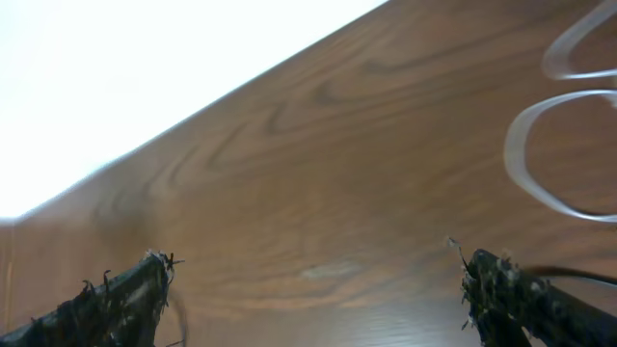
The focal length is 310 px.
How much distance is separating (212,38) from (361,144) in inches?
9.11

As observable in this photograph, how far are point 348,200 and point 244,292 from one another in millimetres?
213

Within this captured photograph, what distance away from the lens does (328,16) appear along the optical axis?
1.317 ft

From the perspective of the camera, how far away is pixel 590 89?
0.276 meters

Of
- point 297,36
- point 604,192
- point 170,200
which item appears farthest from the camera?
point 170,200

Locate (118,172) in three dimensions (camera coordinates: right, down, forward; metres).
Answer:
(-0.414, 0.000, 0.687)

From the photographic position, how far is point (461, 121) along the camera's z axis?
1.081ft

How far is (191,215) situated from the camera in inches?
21.29

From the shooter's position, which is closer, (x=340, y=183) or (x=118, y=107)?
(x=340, y=183)

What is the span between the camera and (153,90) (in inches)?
18.81

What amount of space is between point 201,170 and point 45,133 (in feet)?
0.910

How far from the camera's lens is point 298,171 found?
432 mm

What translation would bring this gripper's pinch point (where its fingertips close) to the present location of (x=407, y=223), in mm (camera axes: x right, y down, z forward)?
(113, 22, 252)

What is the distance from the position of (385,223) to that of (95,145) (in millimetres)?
575

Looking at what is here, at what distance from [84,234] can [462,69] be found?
0.843m

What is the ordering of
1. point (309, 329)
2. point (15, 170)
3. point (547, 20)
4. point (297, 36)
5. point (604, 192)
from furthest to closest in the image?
point (15, 170) > point (297, 36) > point (309, 329) > point (547, 20) > point (604, 192)

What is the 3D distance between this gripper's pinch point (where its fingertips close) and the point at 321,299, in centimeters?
32.2

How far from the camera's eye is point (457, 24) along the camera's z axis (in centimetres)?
34.3

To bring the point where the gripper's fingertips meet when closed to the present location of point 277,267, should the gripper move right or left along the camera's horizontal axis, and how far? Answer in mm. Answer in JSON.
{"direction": "left", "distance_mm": 39}

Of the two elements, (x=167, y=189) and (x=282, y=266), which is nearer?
(x=282, y=266)

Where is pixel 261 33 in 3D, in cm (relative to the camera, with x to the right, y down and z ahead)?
(-5.7, -18.1, 40.7)

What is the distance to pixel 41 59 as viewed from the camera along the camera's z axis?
374 millimetres

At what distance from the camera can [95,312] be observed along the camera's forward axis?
0.067 meters

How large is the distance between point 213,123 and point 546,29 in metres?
0.461

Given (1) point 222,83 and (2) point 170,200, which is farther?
(2) point 170,200

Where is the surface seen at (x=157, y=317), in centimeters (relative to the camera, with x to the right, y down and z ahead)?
(-4.4, 4.4, 9.3)

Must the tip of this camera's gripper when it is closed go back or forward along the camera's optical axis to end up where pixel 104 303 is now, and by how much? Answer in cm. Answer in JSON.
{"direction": "back", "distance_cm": 2.4}
